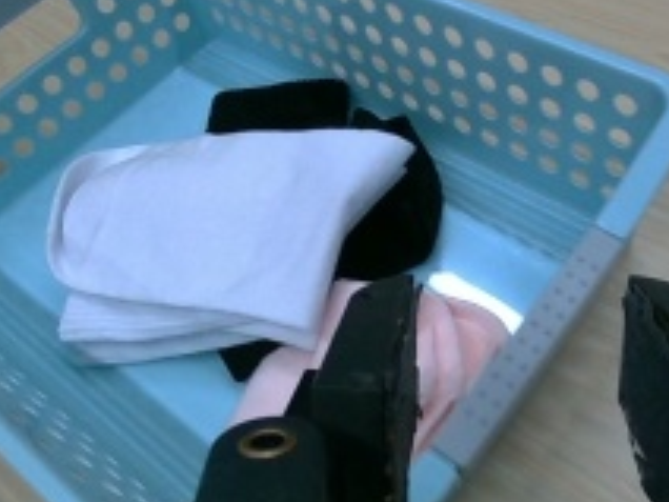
closest to lens, the pink sock at (455, 339) or pixel (86, 484):
Pixel (86, 484).
pixel (203, 352) distance from lens:
30 centimetres.
pixel (642, 374) camera depth:
9 centimetres.
true distance the pink sock at (455, 339) to pixel (203, 352):
11 centimetres.
pixel (575, 127) depth (from camera):
25 centimetres.
sensor-to-pixel (61, 36) distance:
46 centimetres.
pixel (143, 500) range from camera:
24 centimetres.
